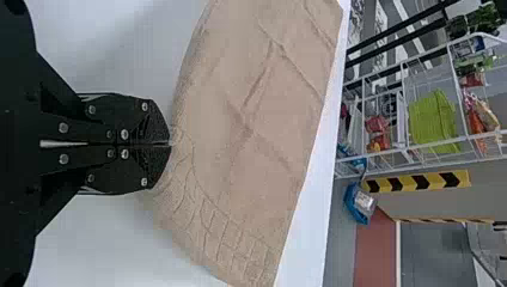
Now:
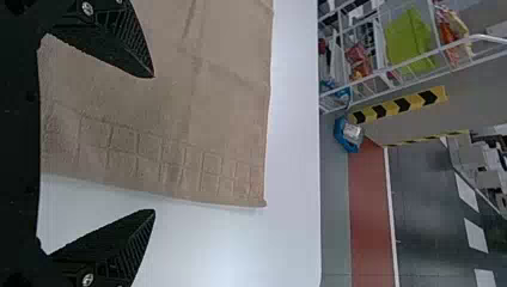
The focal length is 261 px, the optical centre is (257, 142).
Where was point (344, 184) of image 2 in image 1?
[350, 259]
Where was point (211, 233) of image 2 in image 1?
out of view
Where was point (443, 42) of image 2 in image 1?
[470, 129]
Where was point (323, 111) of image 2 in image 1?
[336, 176]
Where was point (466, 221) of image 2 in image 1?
out of view
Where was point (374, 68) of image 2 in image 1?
[394, 141]
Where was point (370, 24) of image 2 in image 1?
[393, 95]
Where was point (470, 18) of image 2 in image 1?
[498, 106]
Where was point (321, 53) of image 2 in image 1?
[341, 117]
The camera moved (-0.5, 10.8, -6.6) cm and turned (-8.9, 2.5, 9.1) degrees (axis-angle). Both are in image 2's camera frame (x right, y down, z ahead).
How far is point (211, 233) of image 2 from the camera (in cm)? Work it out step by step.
Same point in image 1: out of view, so can't triangulate
Depth by eye ≈ 34.6 cm
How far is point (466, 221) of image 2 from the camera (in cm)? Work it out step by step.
Same point in image 1: out of view, so can't triangulate
Depth by eye ≈ 530.2 cm
